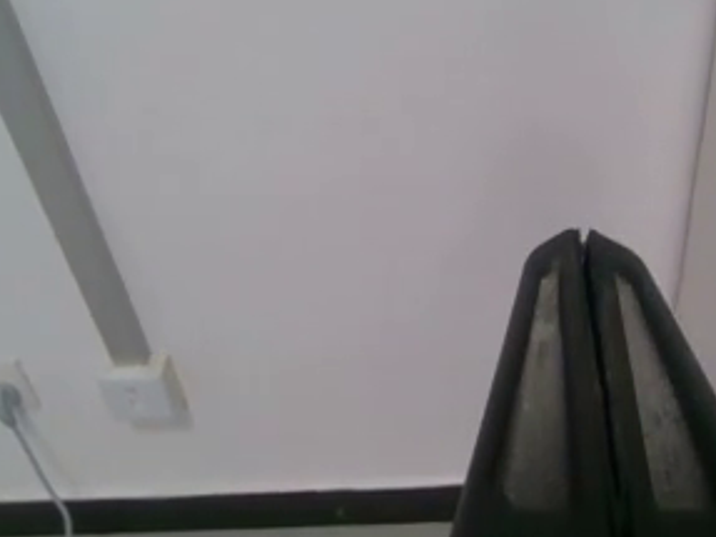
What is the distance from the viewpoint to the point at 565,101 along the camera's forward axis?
0.574 meters

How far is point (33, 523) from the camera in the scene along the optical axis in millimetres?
914

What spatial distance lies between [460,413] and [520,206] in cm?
24.1

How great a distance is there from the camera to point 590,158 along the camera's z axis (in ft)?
1.964

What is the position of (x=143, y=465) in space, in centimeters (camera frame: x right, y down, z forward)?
(-20.9, 19.7, 85.6)

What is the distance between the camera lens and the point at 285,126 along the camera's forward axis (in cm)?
61.0

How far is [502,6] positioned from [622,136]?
0.433 ft

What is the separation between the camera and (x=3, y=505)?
0.900 meters

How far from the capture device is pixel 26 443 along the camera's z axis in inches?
33.13

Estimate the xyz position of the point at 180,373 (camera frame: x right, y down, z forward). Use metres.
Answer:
(-0.156, 0.095, 0.771)

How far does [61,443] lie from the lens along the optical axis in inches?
33.15

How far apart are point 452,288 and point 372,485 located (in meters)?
0.276

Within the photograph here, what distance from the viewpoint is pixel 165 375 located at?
0.757 meters

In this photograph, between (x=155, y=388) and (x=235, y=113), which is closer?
(x=235, y=113)

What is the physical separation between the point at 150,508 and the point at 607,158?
1.946ft

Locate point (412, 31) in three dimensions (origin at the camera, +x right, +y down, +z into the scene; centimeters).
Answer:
(3.8, -16.0, 55.8)

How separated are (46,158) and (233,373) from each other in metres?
0.243

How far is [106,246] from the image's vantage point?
0.687 m

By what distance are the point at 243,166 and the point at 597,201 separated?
10.64 inches

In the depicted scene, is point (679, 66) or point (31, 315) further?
point (31, 315)

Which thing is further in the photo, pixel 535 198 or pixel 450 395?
pixel 450 395
